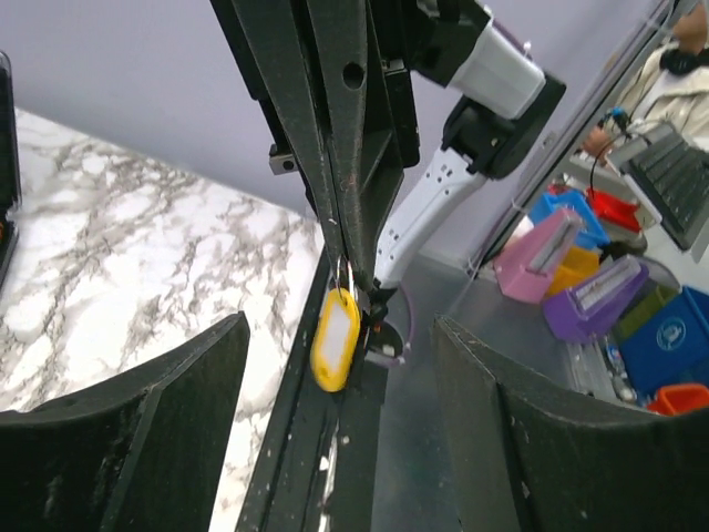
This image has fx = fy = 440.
the surface at (429, 314) z distance from camera (centimetres) = 80.7
distance from camera to the surface at (81, 203) (centimetres) = 69.9
estimated depth of the surface at (464, 99) (centimetres) = 50.0
range to the surface at (421, 494) (centimetres) = 56.6
camera range to the surface at (510, 217) (centimetres) = 84.0
